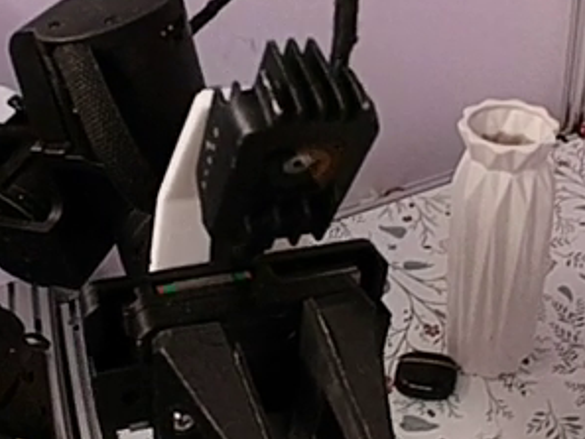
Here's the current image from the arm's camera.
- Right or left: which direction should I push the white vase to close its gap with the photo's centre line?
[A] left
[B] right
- [A]
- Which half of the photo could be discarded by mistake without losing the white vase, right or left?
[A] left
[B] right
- [A]
